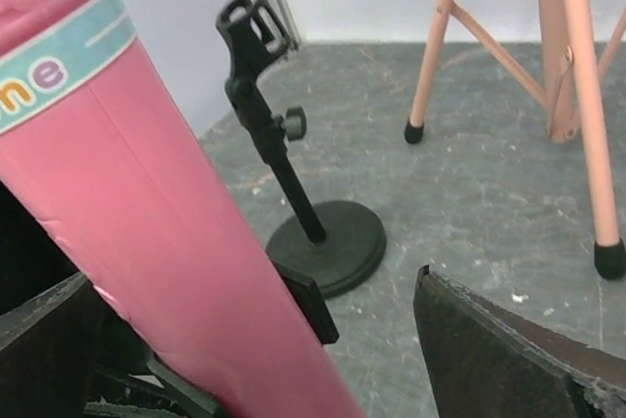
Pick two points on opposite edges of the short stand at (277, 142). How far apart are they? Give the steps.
True span ~ 23.4 cm
Edge pixels: (217, 20), (350, 290)
Span in the image = sqrt((350 - 217)**2 + (290 - 20)**2) = 301 px
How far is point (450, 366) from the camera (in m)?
0.121
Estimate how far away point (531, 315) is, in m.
0.372
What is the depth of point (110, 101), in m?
0.097
